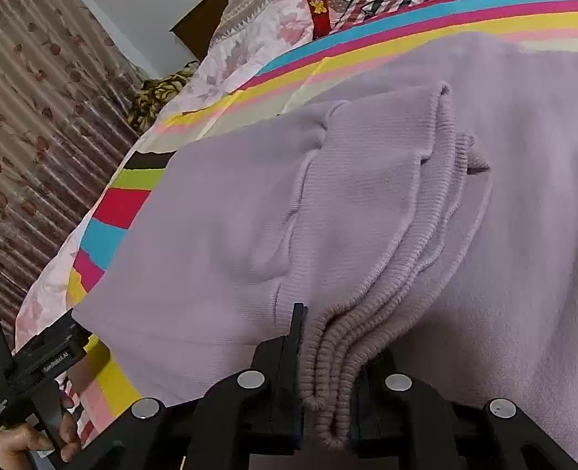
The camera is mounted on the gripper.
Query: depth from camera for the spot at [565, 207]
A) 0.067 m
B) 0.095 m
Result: B)
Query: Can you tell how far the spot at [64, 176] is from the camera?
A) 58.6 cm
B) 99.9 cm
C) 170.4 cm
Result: C)
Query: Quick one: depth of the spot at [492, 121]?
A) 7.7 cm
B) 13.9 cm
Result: B)
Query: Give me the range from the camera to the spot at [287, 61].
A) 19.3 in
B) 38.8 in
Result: A)
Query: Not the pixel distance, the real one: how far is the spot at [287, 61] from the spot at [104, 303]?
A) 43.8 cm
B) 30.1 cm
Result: A)
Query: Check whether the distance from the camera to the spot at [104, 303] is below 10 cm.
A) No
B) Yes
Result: A)
